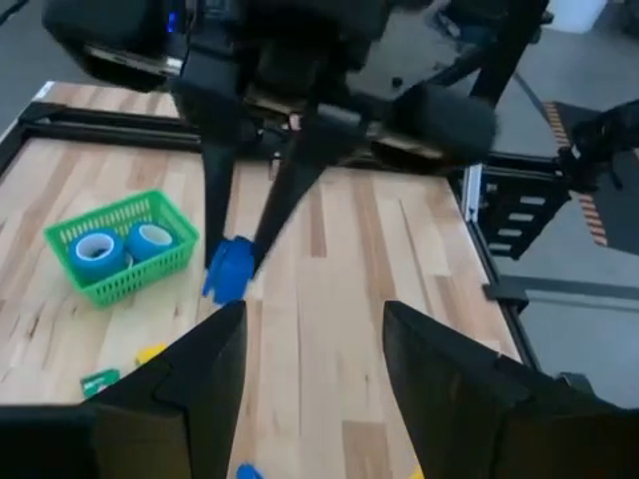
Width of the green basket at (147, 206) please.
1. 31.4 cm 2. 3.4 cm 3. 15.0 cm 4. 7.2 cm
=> 3.
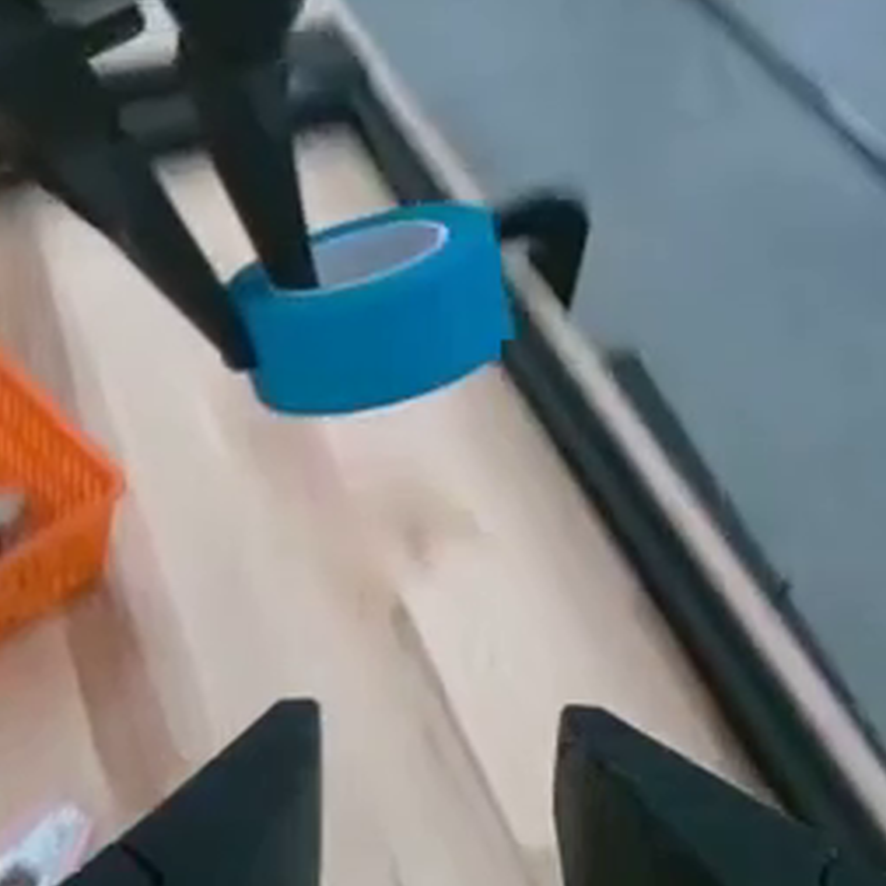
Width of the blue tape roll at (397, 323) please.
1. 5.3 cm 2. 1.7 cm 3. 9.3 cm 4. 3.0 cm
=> 1.
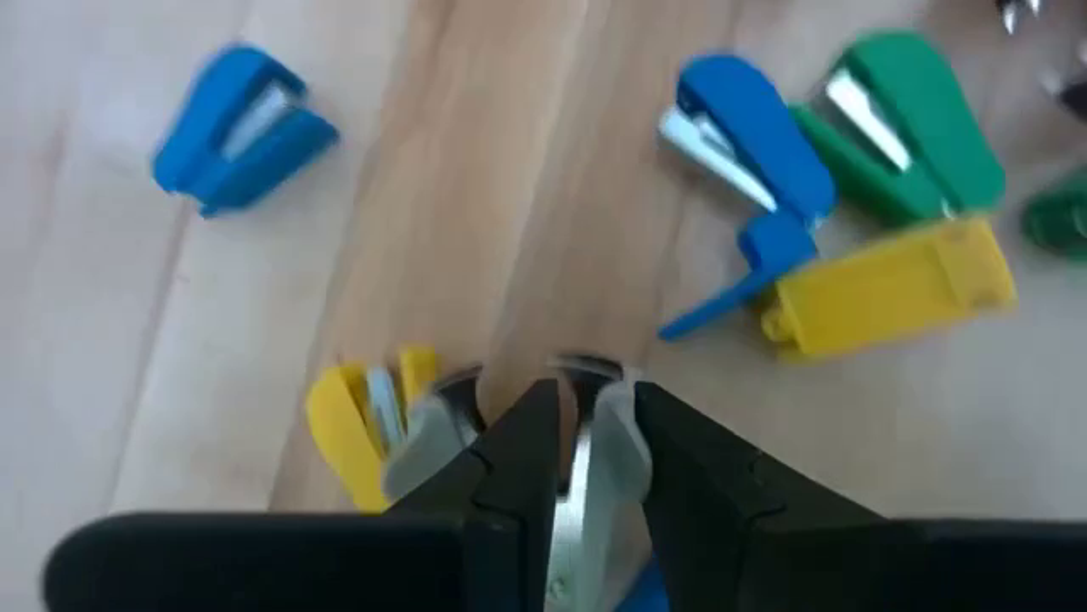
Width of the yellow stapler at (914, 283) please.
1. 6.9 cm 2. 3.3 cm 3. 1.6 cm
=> 3.
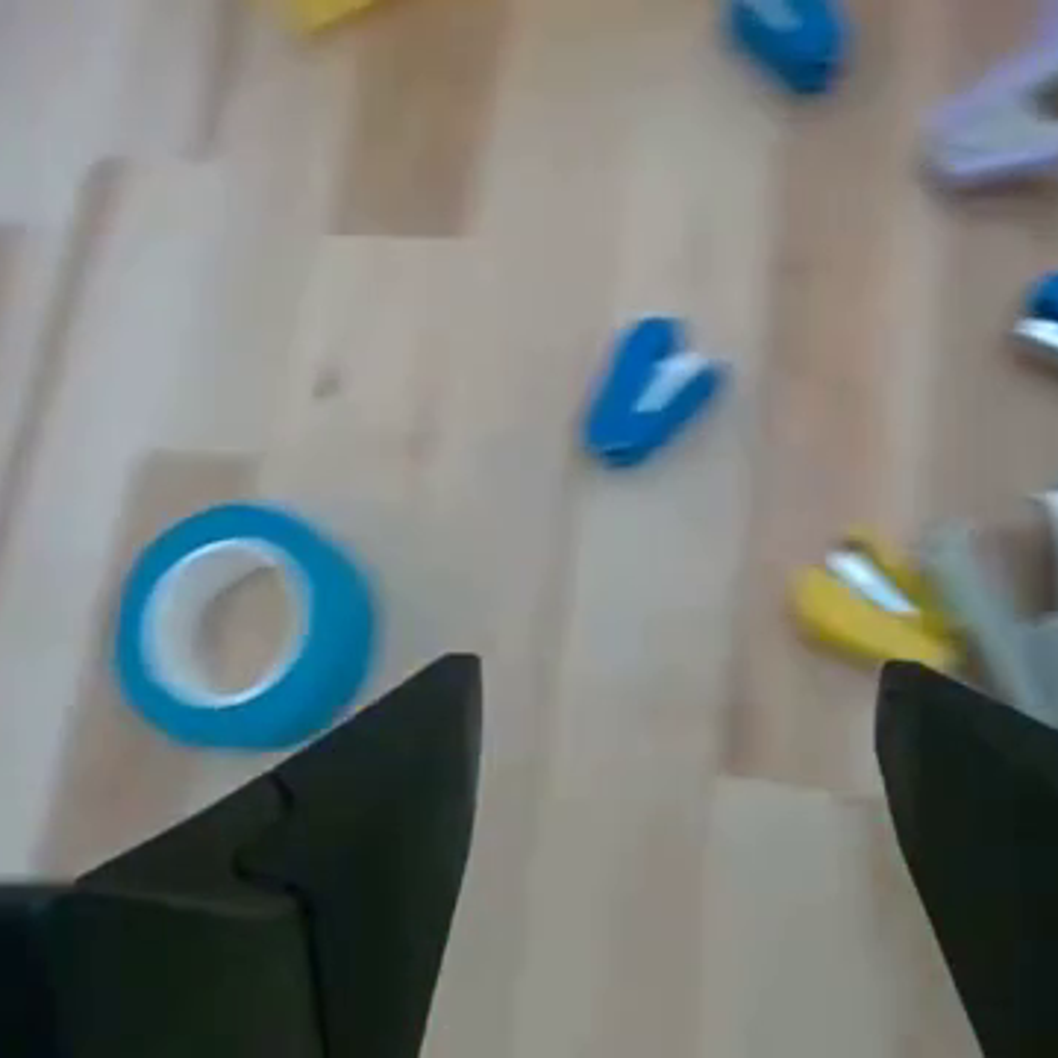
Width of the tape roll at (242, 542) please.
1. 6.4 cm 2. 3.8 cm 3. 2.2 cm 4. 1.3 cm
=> 1.
